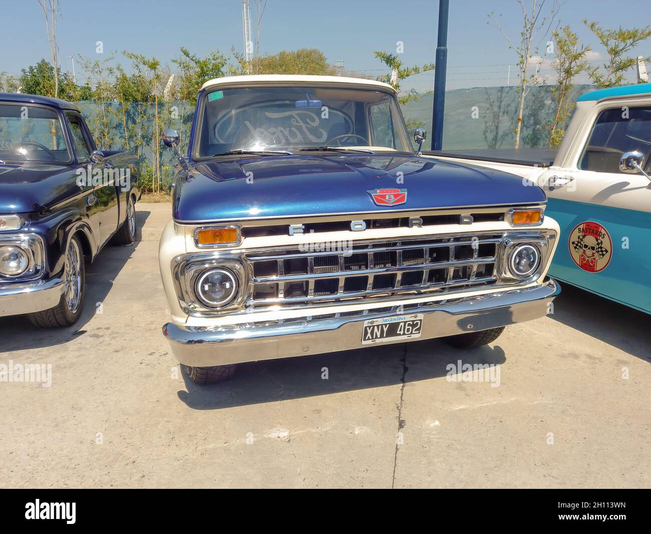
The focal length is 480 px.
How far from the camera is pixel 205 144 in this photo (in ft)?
11.6

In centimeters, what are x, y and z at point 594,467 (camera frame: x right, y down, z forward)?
(132, 98, 236)

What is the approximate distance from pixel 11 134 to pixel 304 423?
12.3 ft

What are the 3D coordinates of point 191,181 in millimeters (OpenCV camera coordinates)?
(-742, -474, 2676)

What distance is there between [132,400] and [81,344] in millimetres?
1035

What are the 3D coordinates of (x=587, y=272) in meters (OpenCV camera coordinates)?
(2.06, 0.04, 3.80)

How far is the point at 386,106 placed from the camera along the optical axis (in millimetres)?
4047

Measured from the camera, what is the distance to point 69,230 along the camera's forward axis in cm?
379

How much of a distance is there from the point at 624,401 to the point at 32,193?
162 inches

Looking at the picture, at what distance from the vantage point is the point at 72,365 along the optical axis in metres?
3.38

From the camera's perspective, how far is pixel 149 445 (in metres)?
2.53

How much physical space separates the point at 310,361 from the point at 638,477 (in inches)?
77.0

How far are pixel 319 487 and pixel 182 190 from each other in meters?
1.63

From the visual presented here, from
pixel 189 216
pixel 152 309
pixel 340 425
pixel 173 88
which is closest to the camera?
pixel 189 216

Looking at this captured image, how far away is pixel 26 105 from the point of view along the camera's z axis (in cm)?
449

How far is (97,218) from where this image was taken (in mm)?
4691

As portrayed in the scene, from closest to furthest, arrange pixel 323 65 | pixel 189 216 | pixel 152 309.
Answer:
pixel 189 216
pixel 152 309
pixel 323 65

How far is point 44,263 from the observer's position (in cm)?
338

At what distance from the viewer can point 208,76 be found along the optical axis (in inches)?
379

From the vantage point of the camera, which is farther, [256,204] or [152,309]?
[152,309]

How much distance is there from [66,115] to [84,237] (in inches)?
57.0

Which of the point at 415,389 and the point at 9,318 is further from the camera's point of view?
the point at 9,318

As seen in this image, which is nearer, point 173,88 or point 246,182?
point 246,182
